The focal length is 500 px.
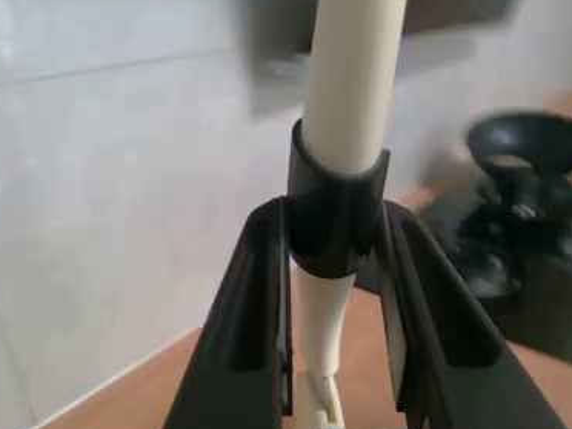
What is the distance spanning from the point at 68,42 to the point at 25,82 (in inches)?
2.37

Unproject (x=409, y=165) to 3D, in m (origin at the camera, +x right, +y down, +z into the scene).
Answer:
(0.256, -0.101, 1.021)

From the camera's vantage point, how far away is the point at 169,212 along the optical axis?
62.0cm

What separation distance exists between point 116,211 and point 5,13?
22.8 cm

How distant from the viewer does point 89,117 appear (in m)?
0.533

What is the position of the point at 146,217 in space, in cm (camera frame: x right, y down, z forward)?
(-17.0, 0.4, 61.4)

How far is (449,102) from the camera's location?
105.9 centimetres

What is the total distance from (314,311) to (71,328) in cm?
57.1

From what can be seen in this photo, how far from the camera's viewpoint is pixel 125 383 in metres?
0.658

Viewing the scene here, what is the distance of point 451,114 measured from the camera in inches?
42.96

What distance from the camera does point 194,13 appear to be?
1.796ft

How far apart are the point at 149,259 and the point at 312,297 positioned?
52.6cm

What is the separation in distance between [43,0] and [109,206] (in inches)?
8.73

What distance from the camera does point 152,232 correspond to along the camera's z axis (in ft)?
2.030

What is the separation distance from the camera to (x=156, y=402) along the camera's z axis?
24.43 inches

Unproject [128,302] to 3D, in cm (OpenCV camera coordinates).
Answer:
(-20.2, 11.3, 63.7)

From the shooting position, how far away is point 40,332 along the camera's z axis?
598 millimetres
